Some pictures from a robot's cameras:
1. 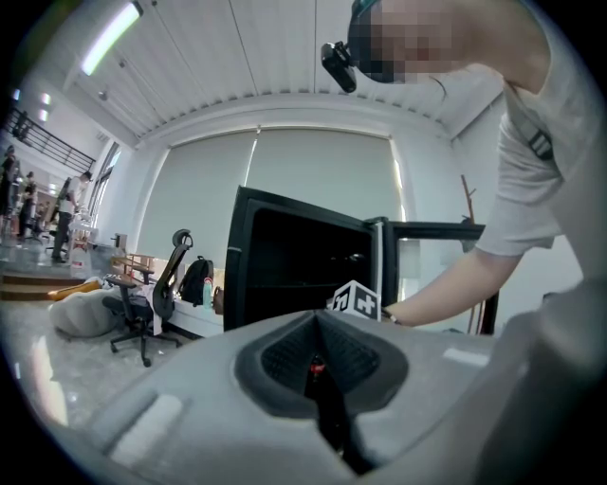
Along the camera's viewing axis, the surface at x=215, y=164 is 5.2 feet out.
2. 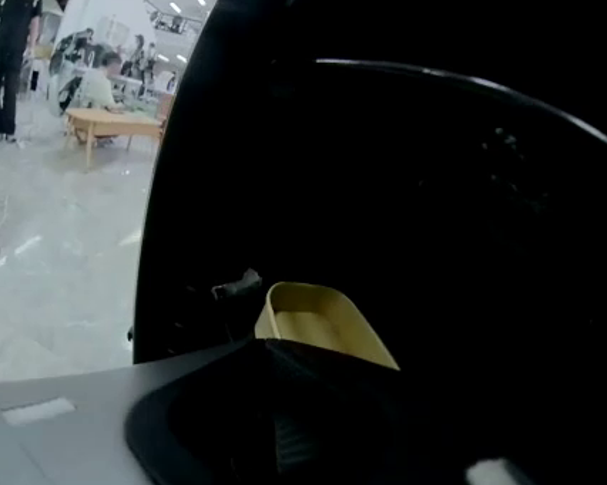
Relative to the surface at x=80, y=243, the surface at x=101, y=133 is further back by 1.7 feet.
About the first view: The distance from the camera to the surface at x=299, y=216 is 1.0 feet.
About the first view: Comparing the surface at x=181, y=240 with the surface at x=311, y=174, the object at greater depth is the surface at x=311, y=174.
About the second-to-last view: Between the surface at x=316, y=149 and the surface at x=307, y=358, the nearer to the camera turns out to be the surface at x=307, y=358.
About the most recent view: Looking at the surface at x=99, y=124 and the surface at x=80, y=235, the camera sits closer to the surface at x=80, y=235.
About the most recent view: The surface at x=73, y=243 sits 2.5 feet from the camera.
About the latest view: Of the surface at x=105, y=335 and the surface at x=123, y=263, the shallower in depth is the surface at x=105, y=335.
